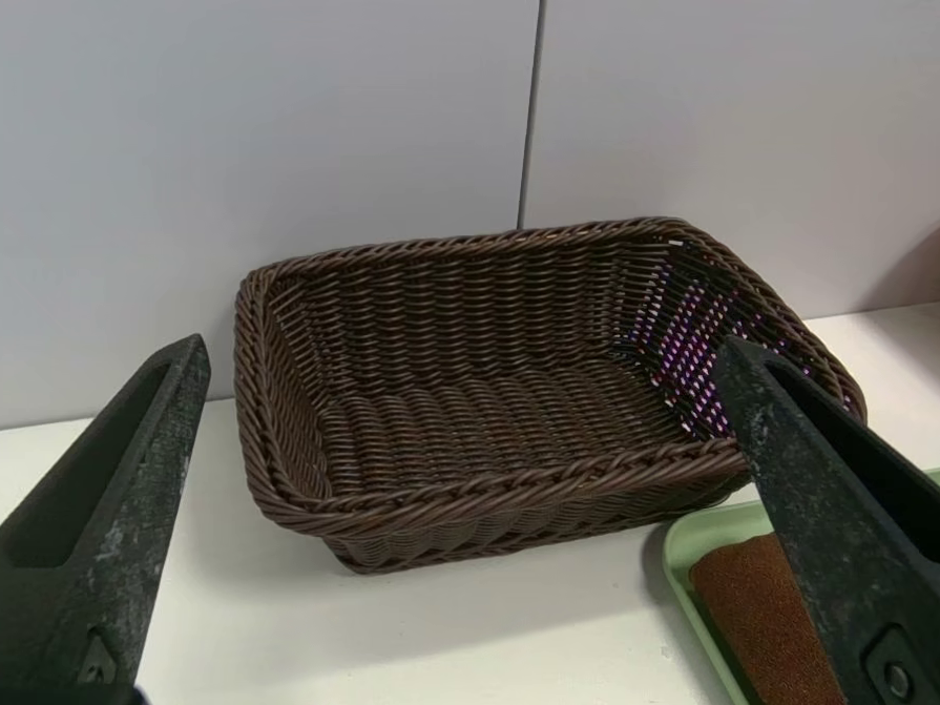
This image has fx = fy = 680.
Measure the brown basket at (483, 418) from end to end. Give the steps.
Actual span ≈ 29.9 cm
Opposite edges: (239, 429), (818, 340)
Apparent span = √((818 - 239)² + (429 - 340)²) = 586 px
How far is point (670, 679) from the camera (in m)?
0.324
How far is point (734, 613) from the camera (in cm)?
31.2
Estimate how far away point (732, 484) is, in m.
0.352
